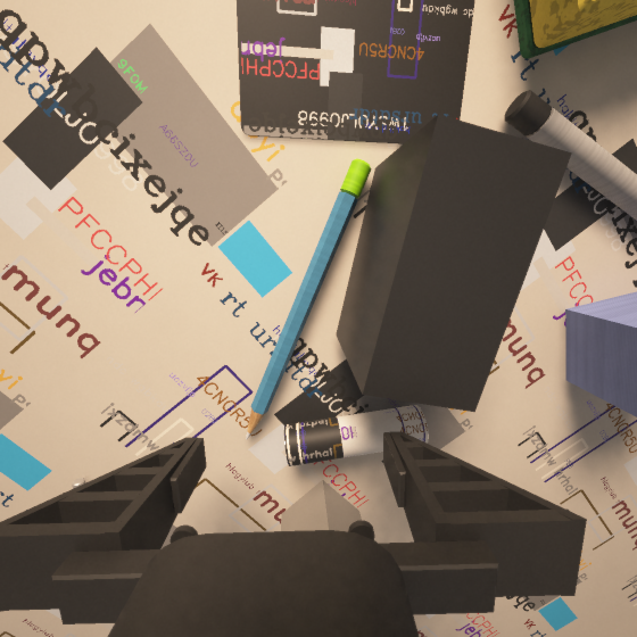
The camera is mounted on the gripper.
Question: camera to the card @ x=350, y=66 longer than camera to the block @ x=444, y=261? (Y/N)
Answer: Y

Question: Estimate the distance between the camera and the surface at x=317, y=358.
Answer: 14.3 cm

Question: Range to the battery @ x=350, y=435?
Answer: 13.6 cm

